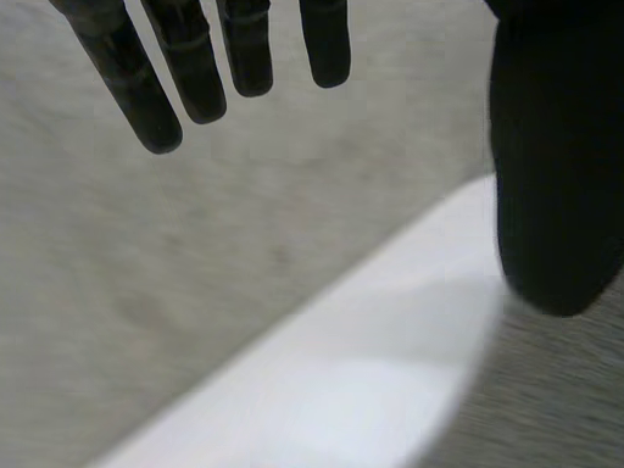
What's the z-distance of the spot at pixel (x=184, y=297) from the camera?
535 millimeters
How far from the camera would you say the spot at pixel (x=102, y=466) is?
442 millimeters
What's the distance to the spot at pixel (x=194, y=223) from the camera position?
553 millimeters
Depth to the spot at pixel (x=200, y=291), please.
547 millimeters
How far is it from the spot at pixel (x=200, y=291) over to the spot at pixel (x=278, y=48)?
353 millimeters
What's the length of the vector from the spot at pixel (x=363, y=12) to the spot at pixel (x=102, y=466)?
717 millimeters
